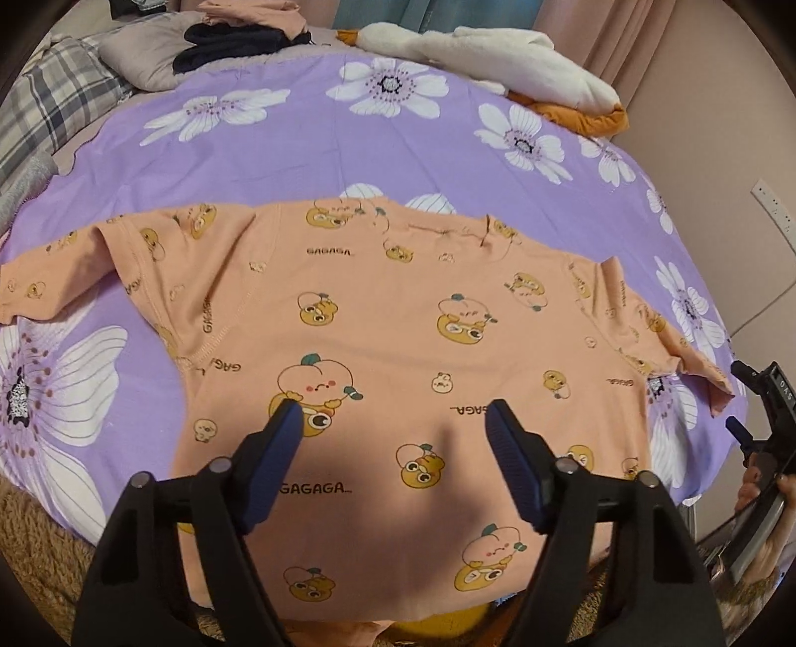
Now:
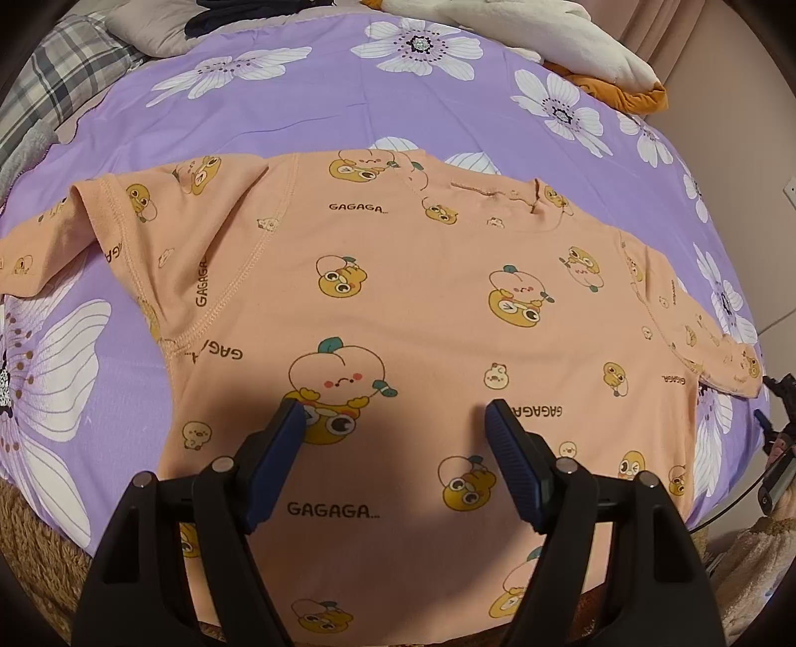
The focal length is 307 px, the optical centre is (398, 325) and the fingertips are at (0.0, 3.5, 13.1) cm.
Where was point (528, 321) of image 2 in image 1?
[472, 339]
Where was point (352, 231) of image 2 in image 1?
[326, 271]
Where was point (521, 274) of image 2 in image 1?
[467, 301]
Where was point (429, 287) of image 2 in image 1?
[387, 315]
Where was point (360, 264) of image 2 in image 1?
[332, 299]
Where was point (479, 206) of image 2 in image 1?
[433, 244]
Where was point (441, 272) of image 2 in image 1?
[397, 303]
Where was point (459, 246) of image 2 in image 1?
[414, 280]
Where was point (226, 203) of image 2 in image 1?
[223, 248]
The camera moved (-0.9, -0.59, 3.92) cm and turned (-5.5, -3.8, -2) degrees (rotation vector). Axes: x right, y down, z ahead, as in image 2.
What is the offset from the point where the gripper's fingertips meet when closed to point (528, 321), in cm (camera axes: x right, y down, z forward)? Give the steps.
In image 1: (472, 339)
Lens distortion: too large to triangulate
Estimated depth ≈ 15.6 cm
Right of the camera ≈ 7.1 cm
Down from the camera ≈ -0.2 cm
From the fingertips = (right, down, depth) − fingertips = (7.1, -0.2, 15.6) − (0.0, 3.5, 13.1) = (7.1, -3.7, 2.5) cm
Would the fingertips close on that exact spot? no
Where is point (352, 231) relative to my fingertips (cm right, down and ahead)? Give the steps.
In image 1: (326, 271)
Lens distortion: small
Corrected for the turn = (326, 271) rotated by (5.5, 3.8, 2) degrees = (348, 239)
Disparity in y = 239 − 231 = 8 px, too small to triangulate
Estimated depth ≈ 16.1 cm
Right of the camera ≈ -2.5 cm
Down from the camera ≈ -5.2 cm
From the fingertips = (right, down, depth) − fingertips = (-2.5, -5.2, 16.1) − (0.0, 3.5, 13.1) = (-2.5, -8.7, 3.0) cm
Would the fingertips close on that exact spot? no
